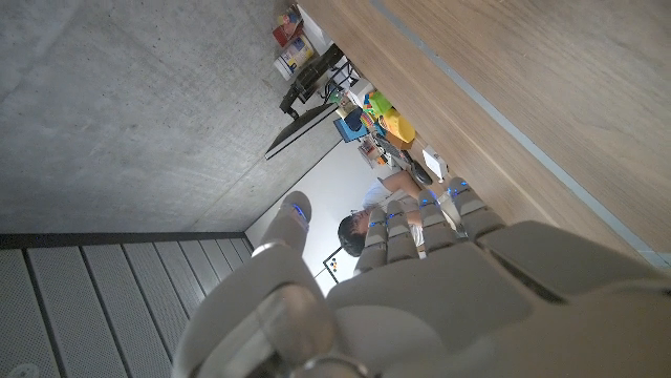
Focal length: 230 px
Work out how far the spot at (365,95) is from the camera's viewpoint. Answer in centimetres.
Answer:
Its depth is about 83 centimetres.
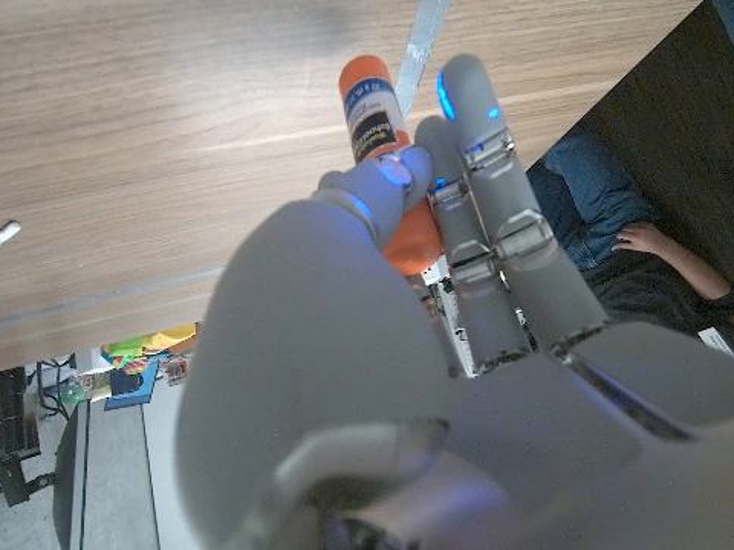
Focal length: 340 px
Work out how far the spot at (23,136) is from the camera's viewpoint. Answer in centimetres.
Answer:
Its depth is about 19 centimetres.
